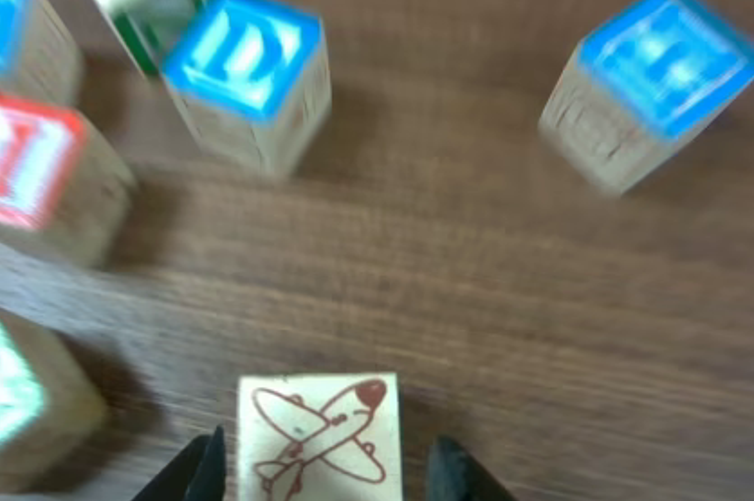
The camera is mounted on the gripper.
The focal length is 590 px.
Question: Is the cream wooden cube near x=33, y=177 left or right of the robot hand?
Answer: Left.

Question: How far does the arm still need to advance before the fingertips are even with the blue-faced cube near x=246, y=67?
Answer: ~7.0 cm.

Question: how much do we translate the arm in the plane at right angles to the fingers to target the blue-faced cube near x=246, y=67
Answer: Left: 1.9 cm, up: 5.3 cm.

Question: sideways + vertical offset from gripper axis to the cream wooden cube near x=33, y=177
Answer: Left: 6.6 cm, up: 3.1 cm.

